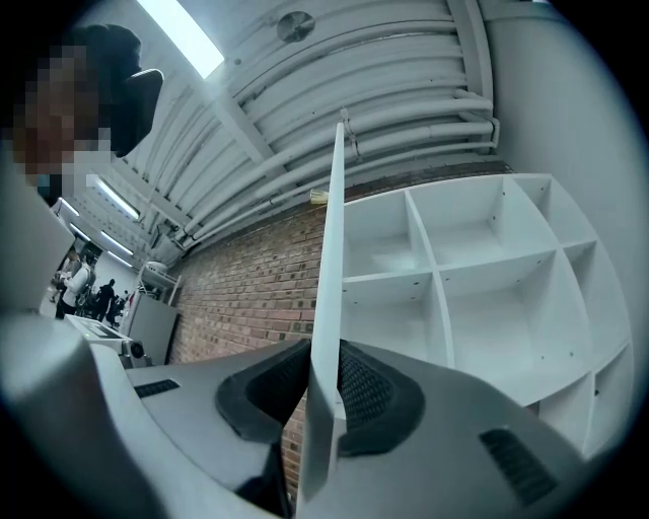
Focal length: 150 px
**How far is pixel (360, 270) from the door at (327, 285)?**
0.584 m

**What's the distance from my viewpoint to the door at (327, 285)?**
0.107 m

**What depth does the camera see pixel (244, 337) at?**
0.857 m

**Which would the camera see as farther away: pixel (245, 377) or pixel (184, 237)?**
Pixel (184, 237)

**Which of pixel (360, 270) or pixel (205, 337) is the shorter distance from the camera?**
Pixel (360, 270)

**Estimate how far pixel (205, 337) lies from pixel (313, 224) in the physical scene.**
1.310 m

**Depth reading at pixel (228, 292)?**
1.166 m

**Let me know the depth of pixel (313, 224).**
1.109 m

